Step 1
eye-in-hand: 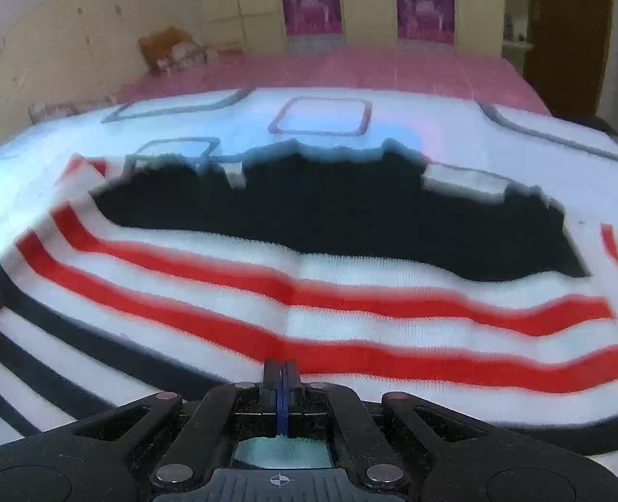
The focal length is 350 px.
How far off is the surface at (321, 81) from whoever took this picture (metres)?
1.28 meters
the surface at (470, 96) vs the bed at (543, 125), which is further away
The surface at (470, 96)
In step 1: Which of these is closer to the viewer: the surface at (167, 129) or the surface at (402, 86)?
The surface at (167, 129)
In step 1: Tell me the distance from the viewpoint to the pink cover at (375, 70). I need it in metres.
1.36 meters
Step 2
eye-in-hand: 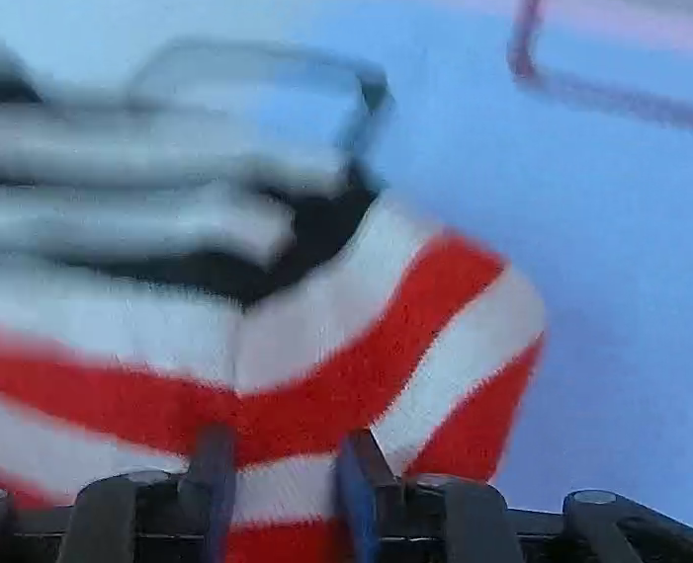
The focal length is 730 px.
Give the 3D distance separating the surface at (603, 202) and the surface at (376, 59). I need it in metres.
0.12 meters
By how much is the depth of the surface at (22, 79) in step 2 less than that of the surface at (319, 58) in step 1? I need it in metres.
1.27 meters
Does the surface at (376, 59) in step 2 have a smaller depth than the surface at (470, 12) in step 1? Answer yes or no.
Yes
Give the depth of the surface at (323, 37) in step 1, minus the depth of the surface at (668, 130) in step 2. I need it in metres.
1.82 meters
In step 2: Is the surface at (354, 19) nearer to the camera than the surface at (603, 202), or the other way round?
The surface at (603, 202)
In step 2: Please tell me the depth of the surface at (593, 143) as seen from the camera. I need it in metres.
0.27 meters
